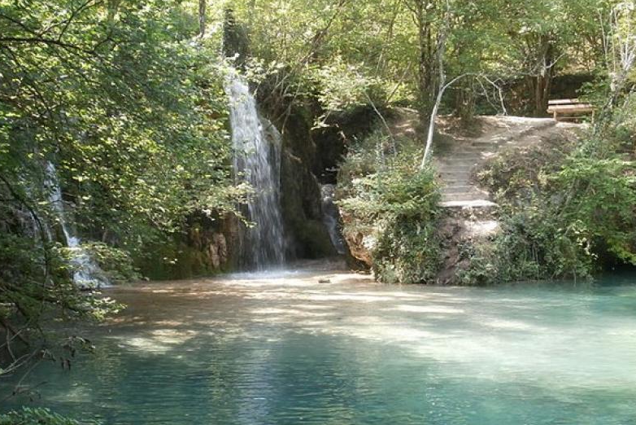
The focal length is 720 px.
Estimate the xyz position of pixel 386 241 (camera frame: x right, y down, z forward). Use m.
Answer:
(1.71, 0.72, 17.87)

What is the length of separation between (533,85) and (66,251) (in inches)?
977

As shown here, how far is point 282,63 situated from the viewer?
877 inches

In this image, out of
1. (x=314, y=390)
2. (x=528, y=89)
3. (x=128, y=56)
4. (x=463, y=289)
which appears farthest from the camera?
(x=528, y=89)

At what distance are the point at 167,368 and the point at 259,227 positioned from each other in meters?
13.1

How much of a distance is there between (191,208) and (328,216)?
9.22 meters

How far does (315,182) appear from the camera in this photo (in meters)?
24.3

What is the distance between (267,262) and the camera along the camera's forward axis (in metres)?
21.4

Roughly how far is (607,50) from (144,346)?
66.7 feet

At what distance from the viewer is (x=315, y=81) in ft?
74.5

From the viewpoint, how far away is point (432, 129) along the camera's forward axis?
19.8 meters

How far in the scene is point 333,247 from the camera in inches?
939

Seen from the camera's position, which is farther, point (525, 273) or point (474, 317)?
point (525, 273)

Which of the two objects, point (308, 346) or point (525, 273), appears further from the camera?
point (525, 273)

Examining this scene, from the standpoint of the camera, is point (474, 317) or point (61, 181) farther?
point (474, 317)

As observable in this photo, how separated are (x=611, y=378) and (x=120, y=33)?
6.02 metres

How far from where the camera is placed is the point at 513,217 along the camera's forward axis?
17.7m

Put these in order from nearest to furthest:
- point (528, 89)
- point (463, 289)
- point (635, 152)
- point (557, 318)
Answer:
point (557, 318) < point (463, 289) < point (635, 152) < point (528, 89)

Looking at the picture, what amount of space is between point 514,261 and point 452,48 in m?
8.63

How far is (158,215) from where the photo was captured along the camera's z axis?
1100 cm

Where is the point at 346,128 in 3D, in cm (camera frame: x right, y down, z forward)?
(94, -283, 2417)

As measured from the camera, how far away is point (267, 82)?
2334 centimetres

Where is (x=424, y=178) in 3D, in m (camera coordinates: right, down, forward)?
(2.62, -0.83, 17.72)
